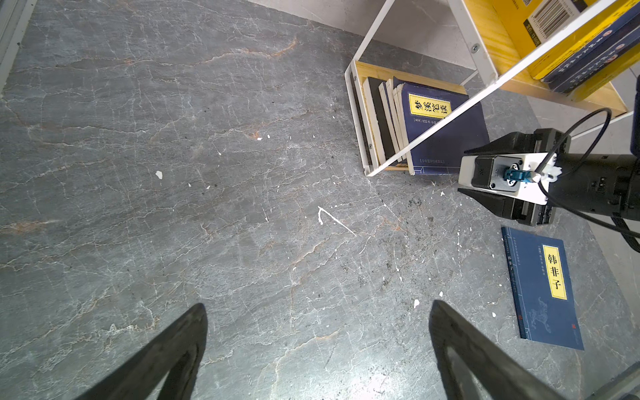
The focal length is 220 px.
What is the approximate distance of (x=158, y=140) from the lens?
0.905 ft

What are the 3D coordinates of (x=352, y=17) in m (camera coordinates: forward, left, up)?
(0.478, -0.071, 0.344)

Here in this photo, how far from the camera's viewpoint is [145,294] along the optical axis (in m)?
0.224

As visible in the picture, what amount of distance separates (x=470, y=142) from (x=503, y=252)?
22.2cm

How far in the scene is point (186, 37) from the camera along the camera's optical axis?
1.110 ft

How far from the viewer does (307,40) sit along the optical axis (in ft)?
1.417

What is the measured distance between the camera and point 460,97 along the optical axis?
1.288 ft

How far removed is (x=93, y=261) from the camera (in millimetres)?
219

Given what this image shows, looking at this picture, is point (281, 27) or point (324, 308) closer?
point (324, 308)

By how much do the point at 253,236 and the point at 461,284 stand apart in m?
0.344

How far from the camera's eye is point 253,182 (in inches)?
11.73

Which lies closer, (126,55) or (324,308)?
(324,308)

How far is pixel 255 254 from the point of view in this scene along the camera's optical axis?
26.7 cm

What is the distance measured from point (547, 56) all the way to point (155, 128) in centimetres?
42.4

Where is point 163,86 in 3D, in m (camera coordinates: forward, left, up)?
(0.301, 0.210, 0.130)

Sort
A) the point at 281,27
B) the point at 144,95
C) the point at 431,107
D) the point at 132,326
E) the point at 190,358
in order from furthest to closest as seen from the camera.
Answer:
the point at 281,27
the point at 431,107
the point at 144,95
the point at 132,326
the point at 190,358

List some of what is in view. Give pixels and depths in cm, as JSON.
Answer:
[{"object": "yellow label", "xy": [427, 106], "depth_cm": 35.4}]

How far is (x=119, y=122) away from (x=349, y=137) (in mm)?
315
